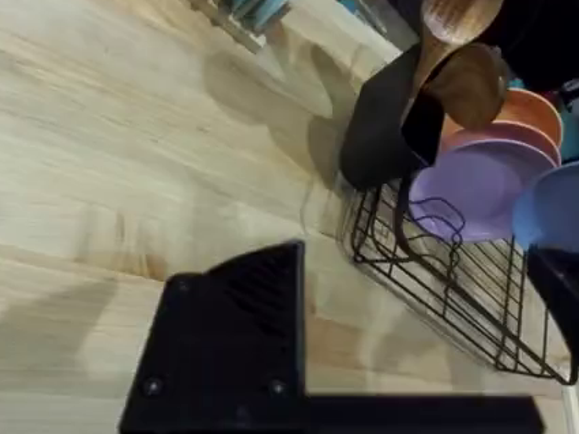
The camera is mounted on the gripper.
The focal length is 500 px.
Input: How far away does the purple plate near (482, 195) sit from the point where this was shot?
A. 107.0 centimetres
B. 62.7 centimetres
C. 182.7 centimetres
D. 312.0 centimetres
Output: B
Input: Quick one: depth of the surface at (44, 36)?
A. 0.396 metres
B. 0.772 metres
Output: A
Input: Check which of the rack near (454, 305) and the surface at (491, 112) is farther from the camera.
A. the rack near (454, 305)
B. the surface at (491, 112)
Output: A
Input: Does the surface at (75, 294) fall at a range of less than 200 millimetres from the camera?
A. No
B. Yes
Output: A
